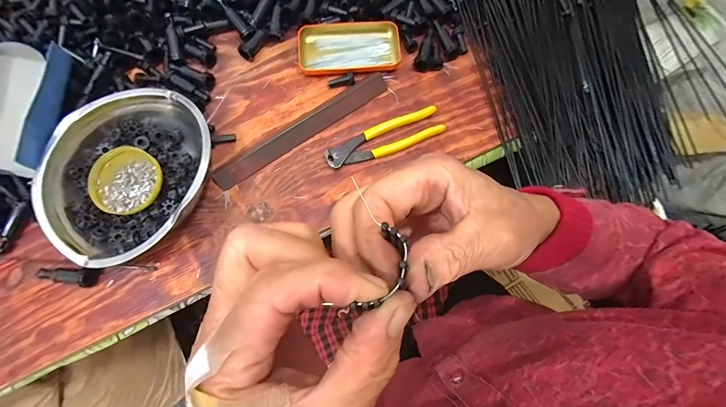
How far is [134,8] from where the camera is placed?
49.5cm

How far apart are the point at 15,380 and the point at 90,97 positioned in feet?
1.18

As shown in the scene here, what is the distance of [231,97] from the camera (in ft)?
1.64

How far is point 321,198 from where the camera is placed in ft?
1.50

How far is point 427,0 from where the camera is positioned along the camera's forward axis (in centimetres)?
53.7

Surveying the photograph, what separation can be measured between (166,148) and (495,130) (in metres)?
0.45

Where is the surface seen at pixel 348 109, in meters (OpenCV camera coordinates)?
(-0.021, -0.132, 0.491)

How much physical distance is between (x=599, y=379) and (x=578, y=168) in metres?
0.34

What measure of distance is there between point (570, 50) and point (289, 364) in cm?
54.1

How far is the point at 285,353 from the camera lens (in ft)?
0.57

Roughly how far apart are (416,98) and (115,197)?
1.367 feet

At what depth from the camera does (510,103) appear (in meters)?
0.49

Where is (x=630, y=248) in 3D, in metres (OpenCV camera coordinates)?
(0.220, 0.037, 0.291)

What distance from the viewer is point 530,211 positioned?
0.20m

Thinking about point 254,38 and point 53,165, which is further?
point 254,38

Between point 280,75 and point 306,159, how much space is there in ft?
0.46

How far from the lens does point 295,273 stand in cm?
12.6

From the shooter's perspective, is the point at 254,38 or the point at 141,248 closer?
the point at 141,248

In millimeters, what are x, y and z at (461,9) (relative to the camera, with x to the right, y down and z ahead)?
(147, -294, 532)

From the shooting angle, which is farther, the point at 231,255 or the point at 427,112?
the point at 427,112

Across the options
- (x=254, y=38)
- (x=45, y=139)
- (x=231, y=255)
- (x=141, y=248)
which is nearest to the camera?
(x=231, y=255)

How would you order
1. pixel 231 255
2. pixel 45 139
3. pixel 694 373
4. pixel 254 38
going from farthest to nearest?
pixel 254 38, pixel 45 139, pixel 694 373, pixel 231 255

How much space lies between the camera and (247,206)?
0.45 m
